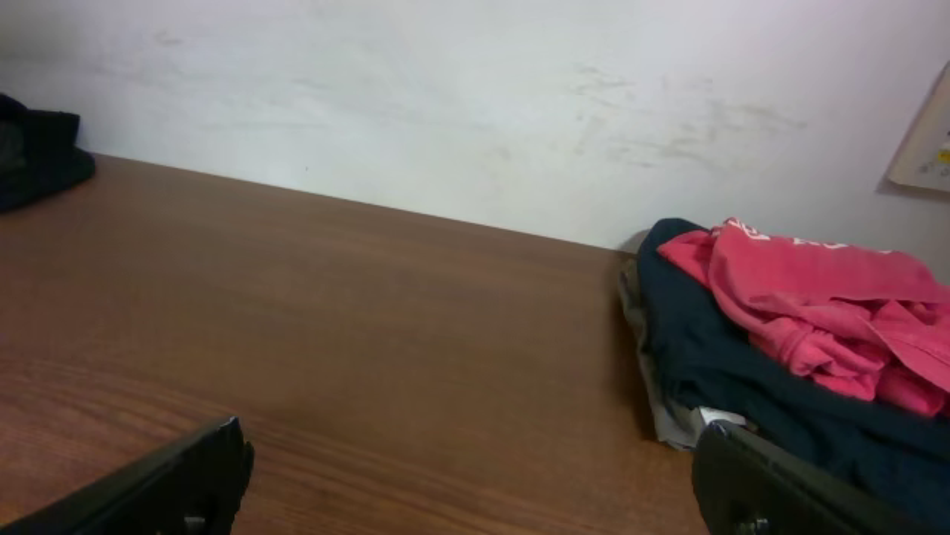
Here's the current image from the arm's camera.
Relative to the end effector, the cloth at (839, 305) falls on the right.
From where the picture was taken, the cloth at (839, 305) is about 13.5 in away.
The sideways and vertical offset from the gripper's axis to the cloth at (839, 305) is 10.4 in to the right and 3.8 in down.
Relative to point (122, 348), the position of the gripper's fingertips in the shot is lower.
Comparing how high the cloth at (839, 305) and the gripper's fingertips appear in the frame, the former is higher.
